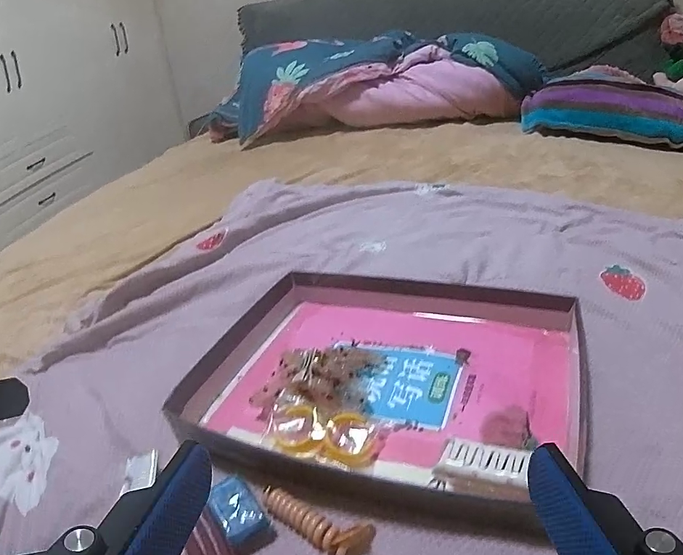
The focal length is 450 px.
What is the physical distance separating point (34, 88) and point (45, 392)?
2.235 metres

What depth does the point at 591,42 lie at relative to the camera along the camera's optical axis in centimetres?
154.1

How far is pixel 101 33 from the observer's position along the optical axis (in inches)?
83.61

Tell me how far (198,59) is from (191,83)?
0.177 metres

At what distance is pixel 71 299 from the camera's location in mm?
645

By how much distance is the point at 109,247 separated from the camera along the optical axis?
837mm

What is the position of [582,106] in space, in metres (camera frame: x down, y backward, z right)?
(-0.482, -1.014, 0.633)

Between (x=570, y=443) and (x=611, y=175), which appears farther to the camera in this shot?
(x=611, y=175)

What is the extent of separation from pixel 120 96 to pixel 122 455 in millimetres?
2684

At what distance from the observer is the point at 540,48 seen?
165.0 cm

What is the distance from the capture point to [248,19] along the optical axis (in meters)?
2.157

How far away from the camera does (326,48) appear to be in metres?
1.377

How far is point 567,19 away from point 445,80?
36.31 inches

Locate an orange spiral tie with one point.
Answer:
(316,518)

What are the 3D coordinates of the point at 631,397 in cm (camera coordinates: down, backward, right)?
(9.1, -29.5, 23.3)

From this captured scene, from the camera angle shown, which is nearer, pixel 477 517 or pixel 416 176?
pixel 477 517

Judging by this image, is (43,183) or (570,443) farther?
(43,183)

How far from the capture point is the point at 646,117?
92.5 centimetres
